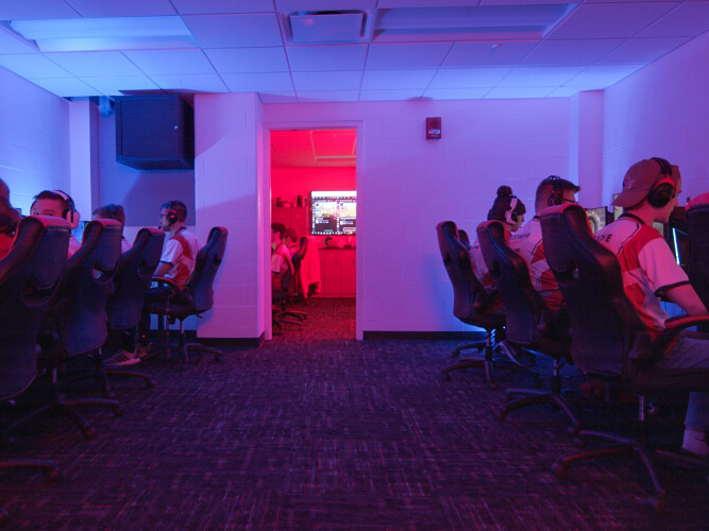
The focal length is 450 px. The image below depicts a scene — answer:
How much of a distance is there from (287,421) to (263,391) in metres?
0.61

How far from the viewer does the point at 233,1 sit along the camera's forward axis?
290 cm

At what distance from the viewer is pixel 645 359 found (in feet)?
5.17

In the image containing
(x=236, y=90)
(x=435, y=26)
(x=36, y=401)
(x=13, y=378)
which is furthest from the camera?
(x=236, y=90)

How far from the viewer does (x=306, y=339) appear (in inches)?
196

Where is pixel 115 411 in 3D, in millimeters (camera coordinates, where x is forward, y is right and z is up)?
(2584, -1346, -823)

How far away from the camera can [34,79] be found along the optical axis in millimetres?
4332

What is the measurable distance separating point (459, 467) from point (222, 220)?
3.52 m

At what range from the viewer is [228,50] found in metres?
3.62

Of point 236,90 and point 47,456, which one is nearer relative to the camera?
point 47,456

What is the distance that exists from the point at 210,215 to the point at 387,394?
2748 mm

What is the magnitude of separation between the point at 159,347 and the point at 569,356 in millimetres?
3260

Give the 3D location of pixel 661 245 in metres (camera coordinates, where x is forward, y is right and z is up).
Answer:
(1.64, 1.13, 0.07)

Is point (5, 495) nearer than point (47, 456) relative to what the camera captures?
Yes

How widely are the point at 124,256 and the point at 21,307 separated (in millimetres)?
1376

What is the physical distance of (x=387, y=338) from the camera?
493 centimetres

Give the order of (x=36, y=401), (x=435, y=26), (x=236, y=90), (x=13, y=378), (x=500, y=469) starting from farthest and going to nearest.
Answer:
(x=236, y=90)
(x=435, y=26)
(x=36, y=401)
(x=500, y=469)
(x=13, y=378)

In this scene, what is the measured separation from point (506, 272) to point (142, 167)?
13.2ft

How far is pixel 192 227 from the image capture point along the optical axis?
4.92 metres

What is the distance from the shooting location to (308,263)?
756 cm

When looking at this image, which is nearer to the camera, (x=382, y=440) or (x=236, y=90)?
(x=382, y=440)

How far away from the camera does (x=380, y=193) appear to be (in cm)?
490

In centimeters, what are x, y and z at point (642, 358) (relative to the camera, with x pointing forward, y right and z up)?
(157, 102, -33)
